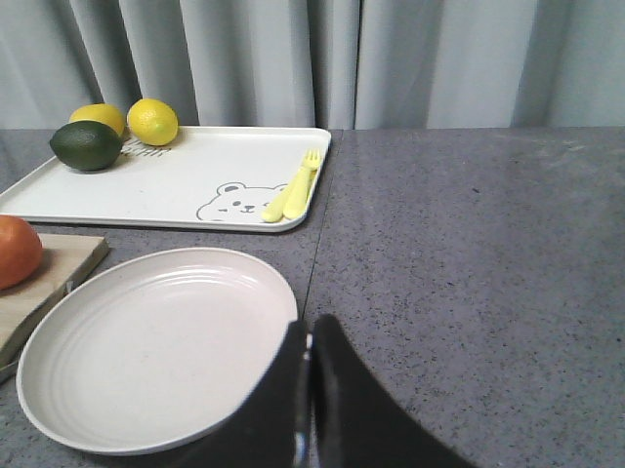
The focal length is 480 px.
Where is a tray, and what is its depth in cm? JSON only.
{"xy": [216, 177], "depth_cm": 61.2}
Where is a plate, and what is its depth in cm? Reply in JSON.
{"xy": [144, 360], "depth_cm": 36.5}
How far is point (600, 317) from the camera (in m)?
0.375
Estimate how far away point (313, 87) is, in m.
0.732
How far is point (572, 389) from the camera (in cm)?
32.1
